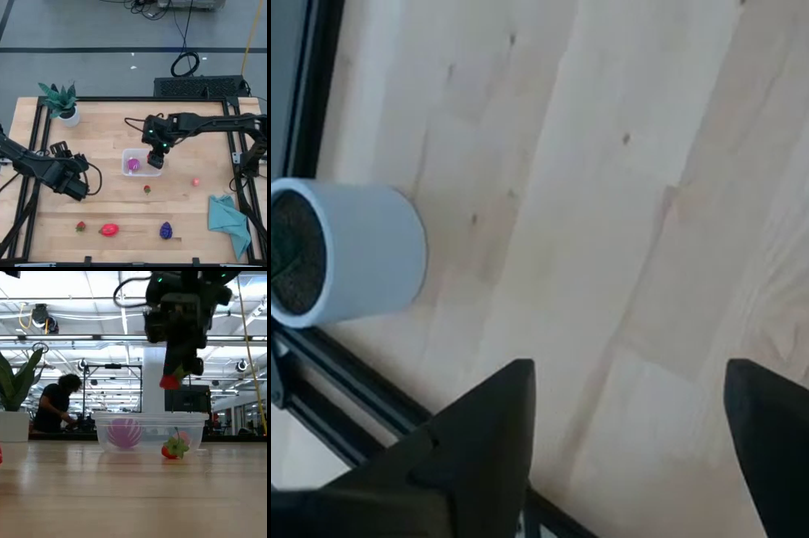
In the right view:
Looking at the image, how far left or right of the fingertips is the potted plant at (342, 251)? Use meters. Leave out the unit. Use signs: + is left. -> 0.158
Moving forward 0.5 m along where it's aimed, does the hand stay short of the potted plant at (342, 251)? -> No.
